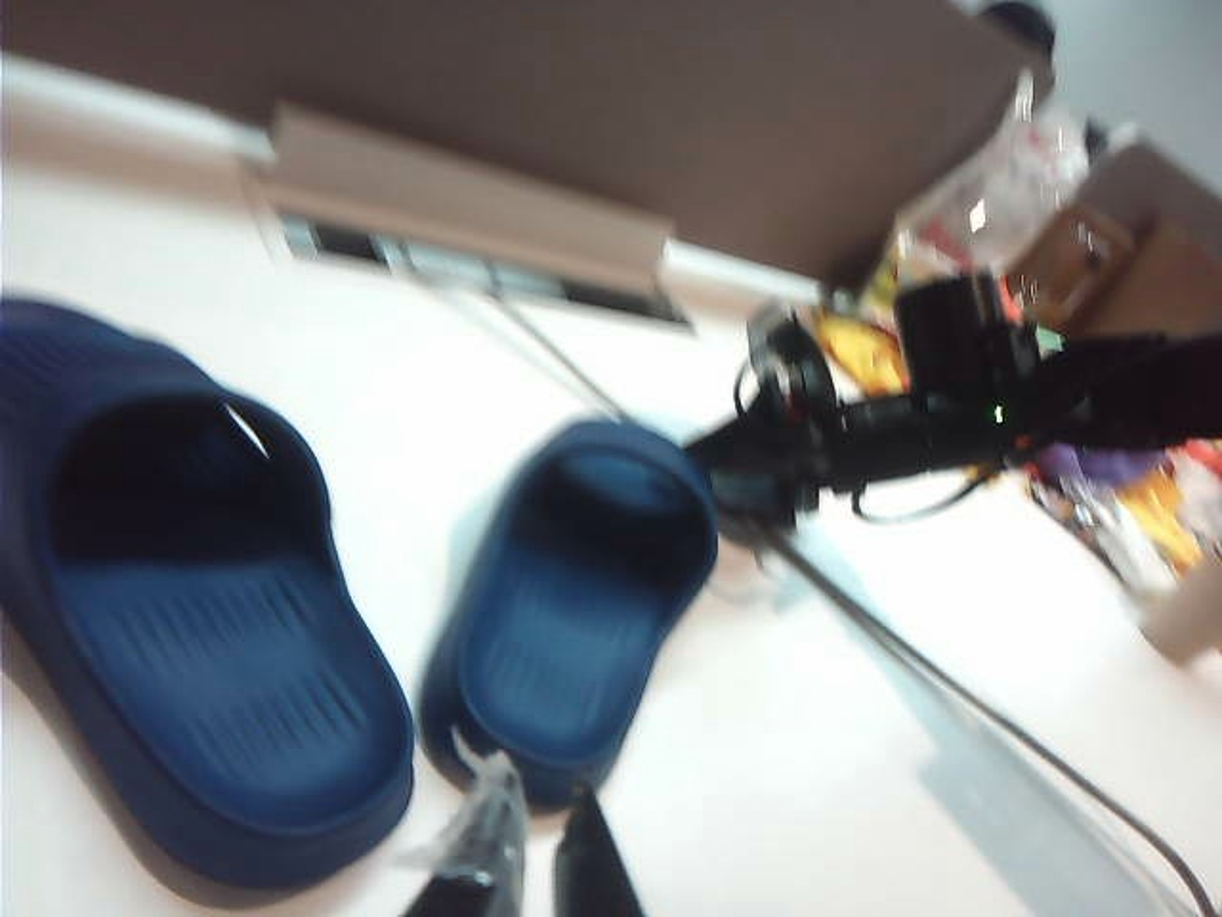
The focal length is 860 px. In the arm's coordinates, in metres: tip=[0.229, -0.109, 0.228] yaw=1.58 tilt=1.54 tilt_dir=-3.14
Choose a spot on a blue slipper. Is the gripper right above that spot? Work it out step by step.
Blue slipper: pixel (176, 593)
Where the gripper would land: below the picture
Offset right in the picture ≈ -0.089 m
Offset up in the picture ≈ 0.173 m
Picture right, in the arm's axes = (cos(yaw), sin(yaw)) = (cos(1.58), sin(1.58)) = (-0.009, 1.000)
Picture up, in the arm's axes = (-sin(yaw), cos(yaw)) = (-1.000, -0.009)
Move = offset right × picture right + offset up × picture up = -0.089 × (-0.009, 1.000) + 0.173 × (-1.000, -0.009) = (-0.172, -0.091) m
Goal = tip + move = (0.229, -0.109) + (-0.172, -0.091) = (0.057, -0.200) m
Distance to move = √((-0.172)² + (-0.091)²) = 0.195 m
Lined up (within 0.02 m)? 0.195 ≥ 0.02, so no
